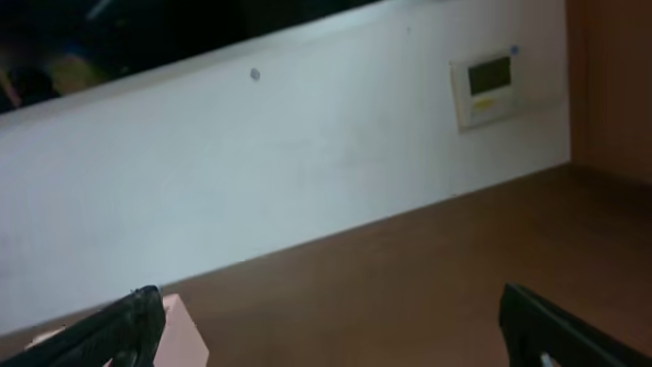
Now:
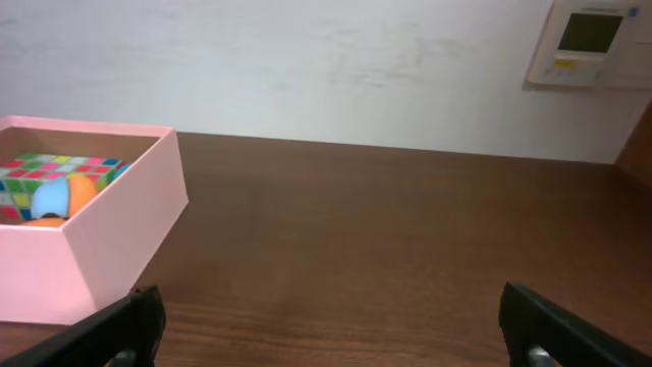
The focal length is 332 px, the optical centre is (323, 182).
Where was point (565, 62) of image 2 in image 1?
[483, 102]
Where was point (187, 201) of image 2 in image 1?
[208, 353]
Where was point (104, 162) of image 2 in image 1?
hidden
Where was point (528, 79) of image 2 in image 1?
[461, 125]
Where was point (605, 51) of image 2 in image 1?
[509, 83]
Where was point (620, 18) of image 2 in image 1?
[508, 58]
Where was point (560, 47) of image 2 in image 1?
[472, 93]
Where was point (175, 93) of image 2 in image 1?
[173, 251]
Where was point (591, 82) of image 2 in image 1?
[513, 107]
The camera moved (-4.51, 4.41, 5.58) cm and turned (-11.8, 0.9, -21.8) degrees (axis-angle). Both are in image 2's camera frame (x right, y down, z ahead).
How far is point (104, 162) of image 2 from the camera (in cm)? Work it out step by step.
Same point in image 1: hidden, so can't triangulate
Depth by eye ≈ 38.3 cm
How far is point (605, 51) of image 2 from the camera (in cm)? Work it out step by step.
Same point in image 1: (509, 83)
Lens distortion: small
With the camera's turn undone = (509, 83) rotated by (11.8, -0.9, 21.8) degrees = (551, 89)
Parallax in x = 551 − 605 = -54 px
Pixels from centre = 551 − 323 = 228 px
Depth = (focal length × move right − pixels from centre × move ahead) / parallax = (332 × (-4.51) − 228 × 5.58) / (-54) = (-1497.32 − 1272.24) / (-54) = -2769.56 / (-54) = 51.3 cm
